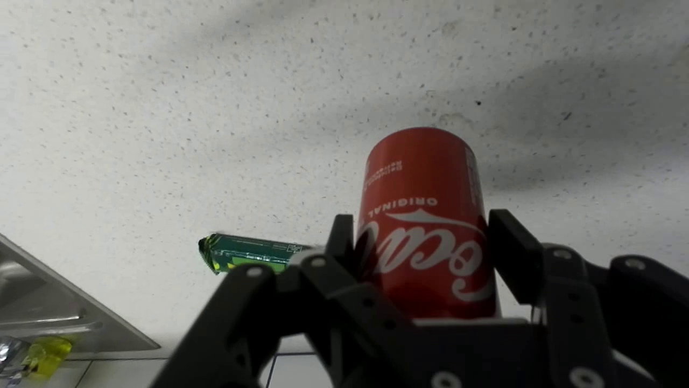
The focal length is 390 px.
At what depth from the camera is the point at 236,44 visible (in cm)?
25.0

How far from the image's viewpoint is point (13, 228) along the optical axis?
0.448 metres

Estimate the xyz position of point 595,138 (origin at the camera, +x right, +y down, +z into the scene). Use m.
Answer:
(0.163, -0.034, 0.260)

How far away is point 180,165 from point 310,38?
16.9cm

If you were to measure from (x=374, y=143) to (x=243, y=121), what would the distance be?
0.099 m

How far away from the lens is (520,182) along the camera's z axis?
0.970 ft

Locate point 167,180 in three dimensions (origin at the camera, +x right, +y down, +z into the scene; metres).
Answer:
(-0.161, -0.008, 0.351)

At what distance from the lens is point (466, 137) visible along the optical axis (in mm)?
273

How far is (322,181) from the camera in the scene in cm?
32.4

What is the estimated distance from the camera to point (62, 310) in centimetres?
65.7

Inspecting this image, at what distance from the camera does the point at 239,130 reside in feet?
0.980

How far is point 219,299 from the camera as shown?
10.4 cm

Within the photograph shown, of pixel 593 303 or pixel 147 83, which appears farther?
pixel 147 83

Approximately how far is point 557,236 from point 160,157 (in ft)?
1.118

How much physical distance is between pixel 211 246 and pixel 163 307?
217 mm

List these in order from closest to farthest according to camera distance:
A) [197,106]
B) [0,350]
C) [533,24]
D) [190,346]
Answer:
1. [190,346]
2. [533,24]
3. [197,106]
4. [0,350]

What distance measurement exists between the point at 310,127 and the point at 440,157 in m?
0.142

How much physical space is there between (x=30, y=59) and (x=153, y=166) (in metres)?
0.111

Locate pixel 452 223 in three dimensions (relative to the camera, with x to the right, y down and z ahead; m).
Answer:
(0.038, 0.012, 0.143)

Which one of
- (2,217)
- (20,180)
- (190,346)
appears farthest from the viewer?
(2,217)

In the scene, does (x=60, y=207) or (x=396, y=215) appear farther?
(x=60, y=207)

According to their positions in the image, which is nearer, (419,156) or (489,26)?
(419,156)

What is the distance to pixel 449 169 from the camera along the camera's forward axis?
163 millimetres
